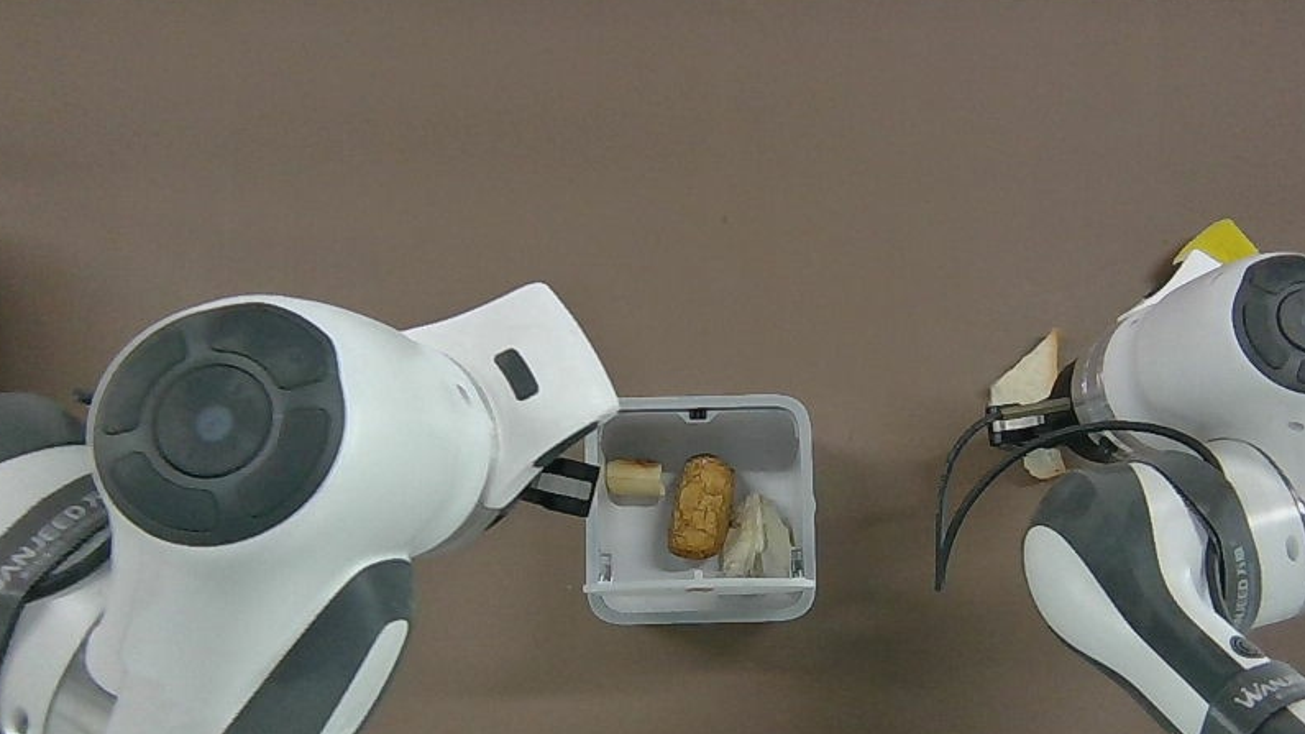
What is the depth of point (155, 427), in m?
0.30
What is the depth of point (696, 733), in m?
0.84
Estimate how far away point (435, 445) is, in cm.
35.9
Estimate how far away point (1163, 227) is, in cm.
87.8
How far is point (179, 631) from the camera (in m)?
0.32
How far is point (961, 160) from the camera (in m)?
0.89
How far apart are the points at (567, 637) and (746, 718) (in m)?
0.15
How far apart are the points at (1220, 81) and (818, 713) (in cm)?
58.6
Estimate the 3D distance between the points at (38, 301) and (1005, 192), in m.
0.76
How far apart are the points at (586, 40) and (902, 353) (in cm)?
35.1
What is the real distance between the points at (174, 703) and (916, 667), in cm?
60.4
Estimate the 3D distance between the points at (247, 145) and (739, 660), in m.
0.56
